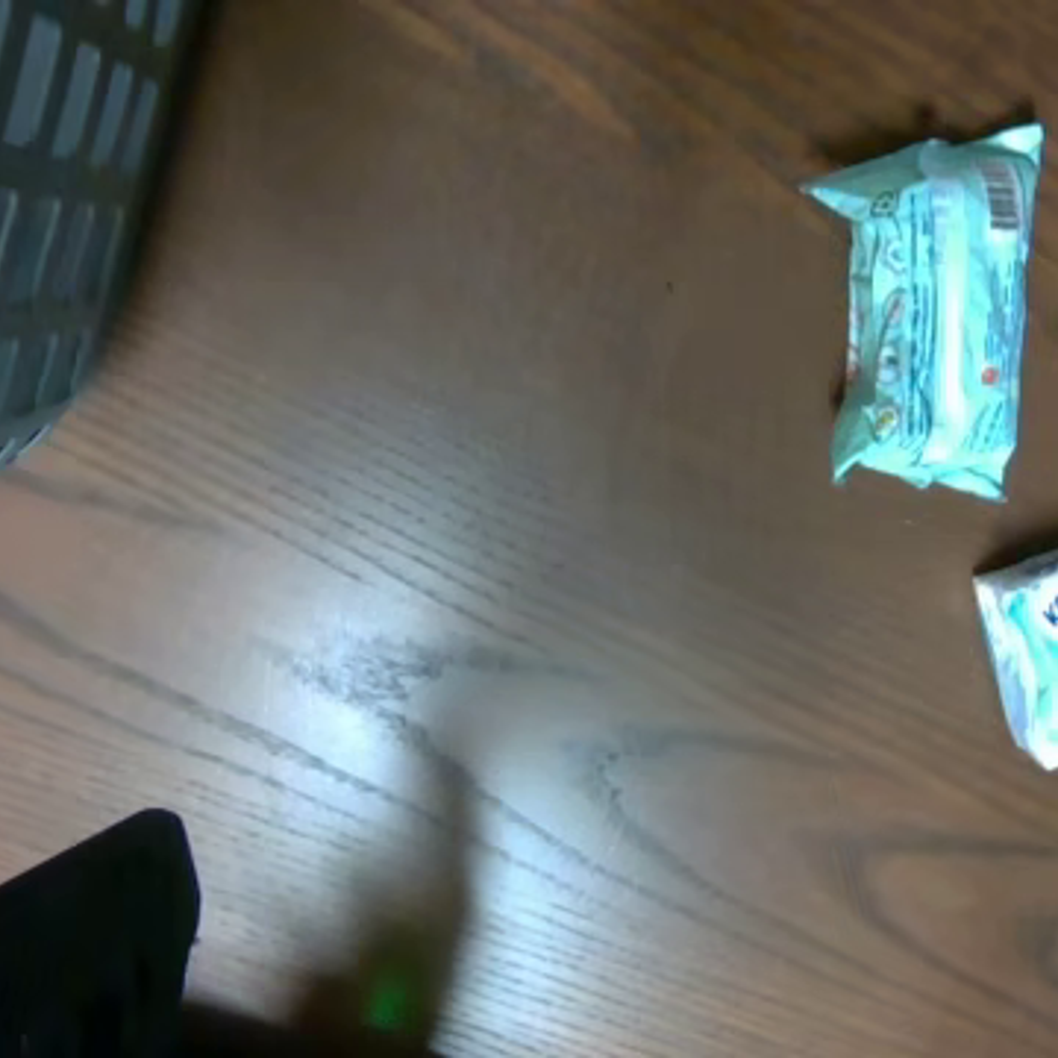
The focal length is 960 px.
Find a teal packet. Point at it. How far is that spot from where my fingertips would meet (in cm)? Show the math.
Where the fingertips would meet: pixel (639, 869), depth: about 9.5 cm
Teal packet: pixel (930, 204), depth: about 30.1 cm
Ahead = object depth - fingertip depth = 30.1 - 9.5 = 20.6 cm
Right of the fingertips: about 9.0 cm
Down from the fingertips: about -13.7 cm
Straight-line distance = sqrt(ahead^2 + right^2 + down^2) = sqrt(20.6^2 + 9.0^2 + (-13.7)^2) = 26.3 cm
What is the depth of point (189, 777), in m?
0.360
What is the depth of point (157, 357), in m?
0.326
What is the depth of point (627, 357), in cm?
33.8
